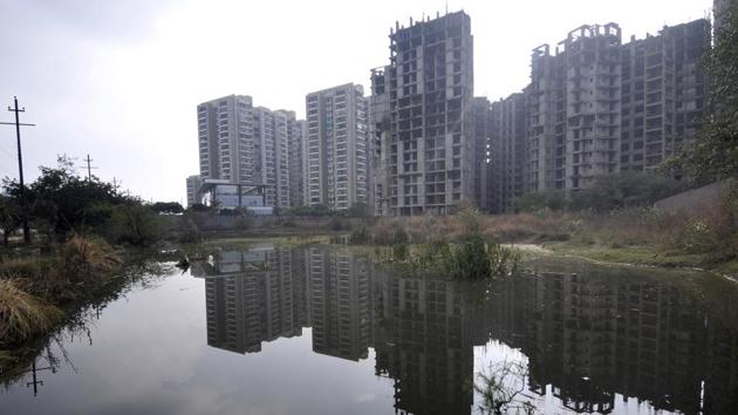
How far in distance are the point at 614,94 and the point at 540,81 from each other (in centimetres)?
1051

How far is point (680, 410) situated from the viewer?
163 inches

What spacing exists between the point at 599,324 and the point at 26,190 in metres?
30.0

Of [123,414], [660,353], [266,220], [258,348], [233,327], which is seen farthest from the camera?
[266,220]

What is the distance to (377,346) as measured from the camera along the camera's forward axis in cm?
668

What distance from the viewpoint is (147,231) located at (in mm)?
27703

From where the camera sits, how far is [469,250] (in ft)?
39.8

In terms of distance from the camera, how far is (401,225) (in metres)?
30.4

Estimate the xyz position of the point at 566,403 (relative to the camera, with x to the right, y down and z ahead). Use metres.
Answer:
(2.27, 2.26, 4.41)

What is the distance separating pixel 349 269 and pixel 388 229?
46.1 feet

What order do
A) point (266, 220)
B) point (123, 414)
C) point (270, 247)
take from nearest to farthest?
point (123, 414) → point (270, 247) → point (266, 220)

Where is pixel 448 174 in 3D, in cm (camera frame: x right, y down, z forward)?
(1204, -508, 5831)

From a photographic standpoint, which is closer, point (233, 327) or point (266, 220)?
point (233, 327)

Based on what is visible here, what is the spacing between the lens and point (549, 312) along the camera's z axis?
26.6ft

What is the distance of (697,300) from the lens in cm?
866

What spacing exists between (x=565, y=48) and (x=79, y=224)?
212 feet

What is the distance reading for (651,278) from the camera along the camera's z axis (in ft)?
38.2

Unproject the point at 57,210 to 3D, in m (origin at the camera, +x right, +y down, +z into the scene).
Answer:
(-18.42, 0.17, 22.67)

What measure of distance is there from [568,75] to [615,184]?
75.4 ft

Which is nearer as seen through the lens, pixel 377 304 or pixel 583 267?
pixel 377 304

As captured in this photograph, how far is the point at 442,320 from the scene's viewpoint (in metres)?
7.84

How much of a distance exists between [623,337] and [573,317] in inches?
48.9

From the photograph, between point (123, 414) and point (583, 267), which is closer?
point (123, 414)
